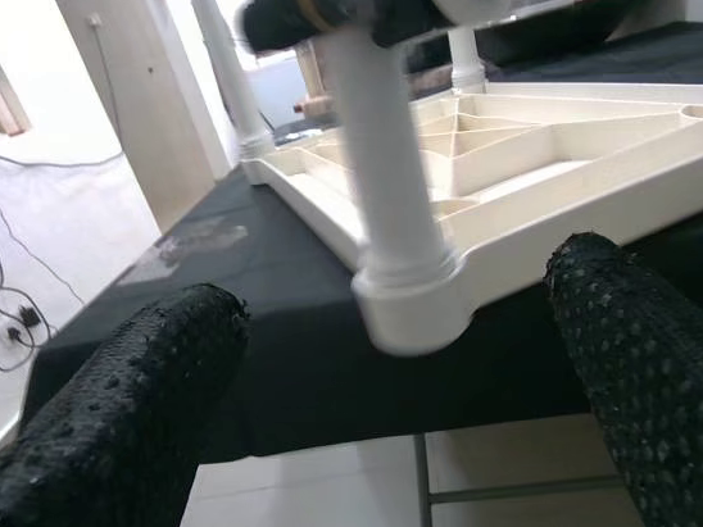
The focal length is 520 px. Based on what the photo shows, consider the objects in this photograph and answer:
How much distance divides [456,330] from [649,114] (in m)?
0.261

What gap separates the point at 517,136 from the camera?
458 millimetres

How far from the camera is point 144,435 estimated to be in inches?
2.55

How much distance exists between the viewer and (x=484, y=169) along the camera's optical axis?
458 millimetres

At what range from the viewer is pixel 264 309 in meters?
0.355

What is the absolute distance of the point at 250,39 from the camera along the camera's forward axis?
20.7 cm

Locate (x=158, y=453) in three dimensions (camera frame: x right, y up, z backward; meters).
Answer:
(-0.024, -0.024, -0.067)

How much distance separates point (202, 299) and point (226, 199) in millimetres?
597

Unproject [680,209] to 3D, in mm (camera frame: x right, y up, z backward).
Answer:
(188, 31, -293)

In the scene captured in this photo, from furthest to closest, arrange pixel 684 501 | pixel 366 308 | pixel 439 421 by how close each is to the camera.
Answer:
pixel 439 421, pixel 366 308, pixel 684 501

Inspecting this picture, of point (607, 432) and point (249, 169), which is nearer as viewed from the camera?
point (607, 432)

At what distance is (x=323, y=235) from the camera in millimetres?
427

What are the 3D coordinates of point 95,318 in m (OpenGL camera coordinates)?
(-0.205, -0.044, -0.420)

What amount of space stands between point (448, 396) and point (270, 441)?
0.126 m

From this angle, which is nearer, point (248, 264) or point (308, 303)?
point (308, 303)

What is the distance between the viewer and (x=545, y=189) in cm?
29.0

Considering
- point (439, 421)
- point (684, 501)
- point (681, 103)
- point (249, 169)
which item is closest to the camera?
point (684, 501)

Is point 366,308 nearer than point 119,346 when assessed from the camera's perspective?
No

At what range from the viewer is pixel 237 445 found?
36.2cm

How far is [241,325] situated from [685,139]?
1.074 ft

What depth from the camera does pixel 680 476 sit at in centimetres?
6.4

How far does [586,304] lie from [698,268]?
25.3 centimetres

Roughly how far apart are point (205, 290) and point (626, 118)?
403mm
